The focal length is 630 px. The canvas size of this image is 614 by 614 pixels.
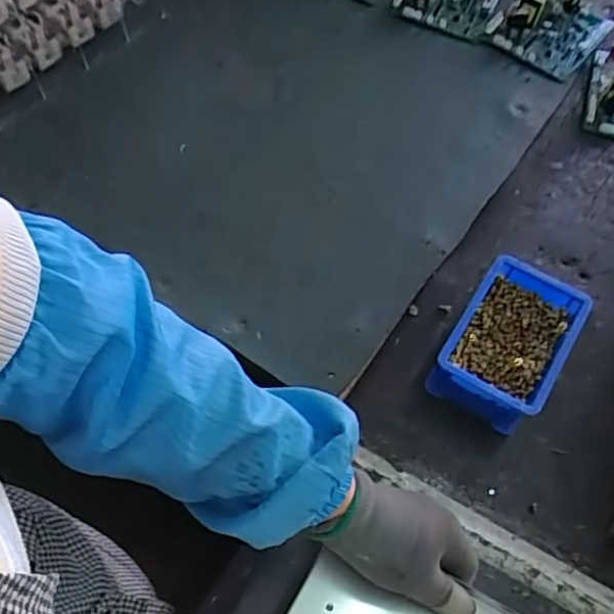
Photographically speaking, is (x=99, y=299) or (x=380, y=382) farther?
(x=380, y=382)

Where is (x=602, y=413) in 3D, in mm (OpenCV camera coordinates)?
(285, 109, 619)

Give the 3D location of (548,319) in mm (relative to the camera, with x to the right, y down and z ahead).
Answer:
(232, 20, 636)

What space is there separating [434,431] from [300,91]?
0.484 m

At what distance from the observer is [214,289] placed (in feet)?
2.224

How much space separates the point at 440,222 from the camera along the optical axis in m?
0.744

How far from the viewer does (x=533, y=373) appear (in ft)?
1.936

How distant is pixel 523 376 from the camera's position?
590 mm

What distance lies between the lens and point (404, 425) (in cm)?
58.4

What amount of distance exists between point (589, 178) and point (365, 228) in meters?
0.290

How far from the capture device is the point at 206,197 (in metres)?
0.756

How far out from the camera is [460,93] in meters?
0.877

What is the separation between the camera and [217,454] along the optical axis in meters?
0.351

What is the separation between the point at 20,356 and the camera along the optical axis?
268 millimetres

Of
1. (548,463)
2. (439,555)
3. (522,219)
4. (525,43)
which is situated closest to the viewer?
(439,555)

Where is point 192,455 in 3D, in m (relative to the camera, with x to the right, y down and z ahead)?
(-0.066, 0.086, 0.346)

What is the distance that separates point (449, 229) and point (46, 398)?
542 mm

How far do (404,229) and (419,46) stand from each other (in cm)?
31.5

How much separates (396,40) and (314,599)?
744 mm

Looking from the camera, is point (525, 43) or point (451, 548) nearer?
point (451, 548)

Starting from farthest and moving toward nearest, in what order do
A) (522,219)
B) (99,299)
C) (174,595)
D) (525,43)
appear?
(525,43), (522,219), (174,595), (99,299)

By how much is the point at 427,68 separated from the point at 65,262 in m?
0.717

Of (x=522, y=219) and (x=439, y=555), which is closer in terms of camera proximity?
(x=439, y=555)
